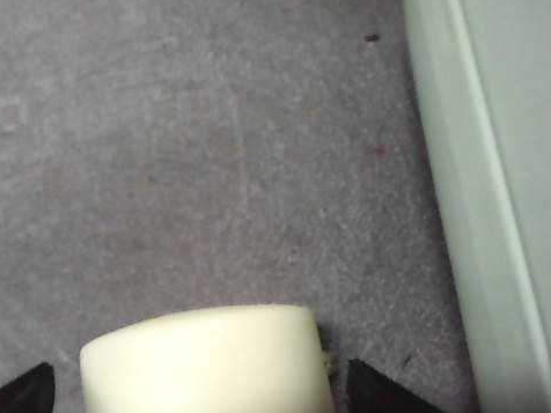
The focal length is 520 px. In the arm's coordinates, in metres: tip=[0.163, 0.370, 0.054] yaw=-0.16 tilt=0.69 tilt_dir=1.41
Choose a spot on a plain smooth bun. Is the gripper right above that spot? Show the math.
Plain smooth bun: pixel (208, 405)
Going straight down, the gripper lands at: (204, 379)
Gap right in the image ≈ 0.001 m
Gap up in the image ≈ -0.006 m
Image right, in the arm's axes = (cos(yaw), sin(yaw)) = (cos(-0.16), sin(-0.16)) = (0.987, -0.159)
Image up, in the arm's axes = (-sin(yaw), cos(yaw)) = (0.159, 0.987)
Move = gap right × image right + gap up × image up = 0.001 × (0.987, -0.159) + (-0.006) × (0.159, 0.987) = (0.000, -0.006) m
New position = tip + move = (0.163, 0.370) + (0.000, -0.006) = (0.163, 0.364) m
Length of the move = √(0.000² + (-0.006)²) = 0.006 m
Lined up (within 0.02 m)? 0.006 < 0.02, so yes
